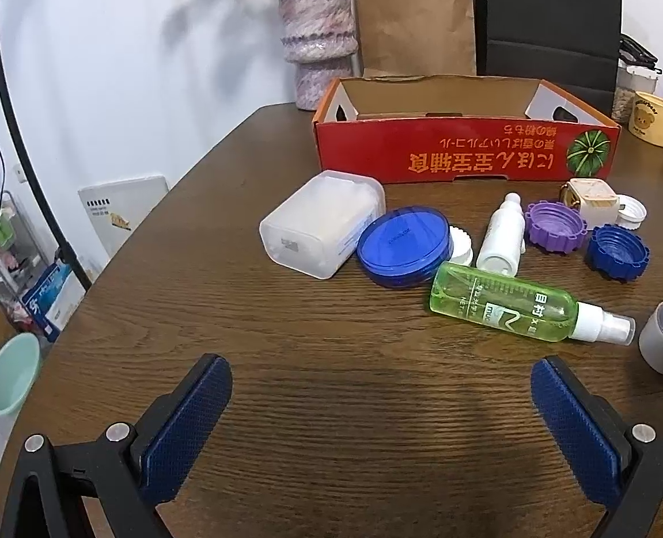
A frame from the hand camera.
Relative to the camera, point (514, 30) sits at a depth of 408 mm.
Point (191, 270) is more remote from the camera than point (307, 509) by 146 mm.
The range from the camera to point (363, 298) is 233 mm.
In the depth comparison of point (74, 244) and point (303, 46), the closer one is point (303, 46).
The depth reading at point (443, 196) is 314 mm.
